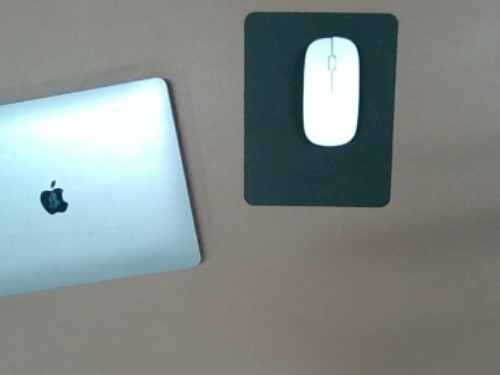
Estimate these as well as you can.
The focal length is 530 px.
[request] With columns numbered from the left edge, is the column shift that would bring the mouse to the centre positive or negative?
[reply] negative
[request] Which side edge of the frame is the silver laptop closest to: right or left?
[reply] left
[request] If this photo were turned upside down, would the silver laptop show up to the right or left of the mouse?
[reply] right
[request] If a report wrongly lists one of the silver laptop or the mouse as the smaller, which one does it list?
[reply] the silver laptop
